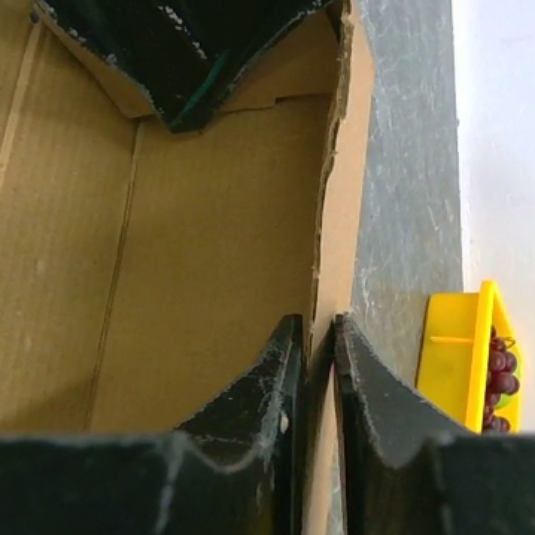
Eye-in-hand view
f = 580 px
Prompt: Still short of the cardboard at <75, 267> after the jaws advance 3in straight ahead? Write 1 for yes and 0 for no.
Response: 0

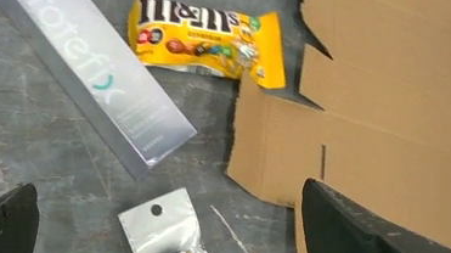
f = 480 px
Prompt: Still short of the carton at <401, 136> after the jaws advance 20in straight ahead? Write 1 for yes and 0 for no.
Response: 0

